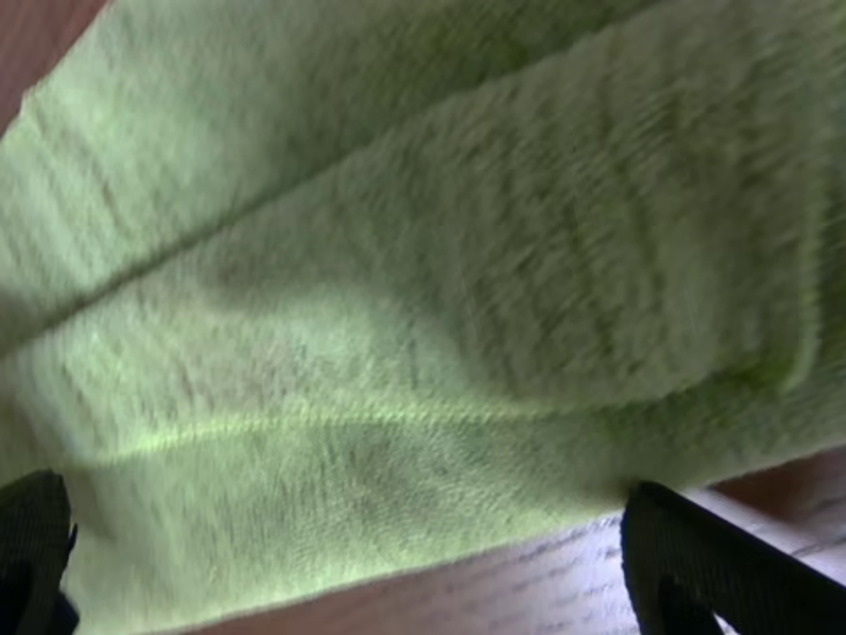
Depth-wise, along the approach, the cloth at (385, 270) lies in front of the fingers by 4.2 cm.
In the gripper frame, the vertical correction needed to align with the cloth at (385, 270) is 3.0 cm up.
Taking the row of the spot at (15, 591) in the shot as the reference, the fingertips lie above it.
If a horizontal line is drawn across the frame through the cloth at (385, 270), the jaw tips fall below it.
